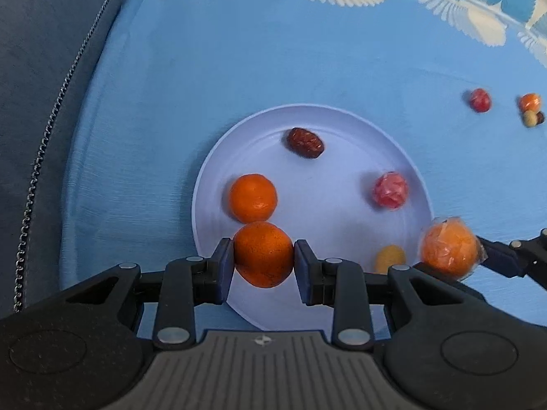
**How wide must the gripper open to fit around the dark red date near (305, 143)?**
about 0.022 m

**Is it the small orange fruit near (261, 249) or the plate that's closer to the camera?**
the small orange fruit

**Please estimate the real-world length of the dark red date near (305, 143), taking its longest visible dimension.**
about 0.033 m

**Looking at this photo, what's the depth of the small red fruit near (479, 100)?**
about 0.321 m

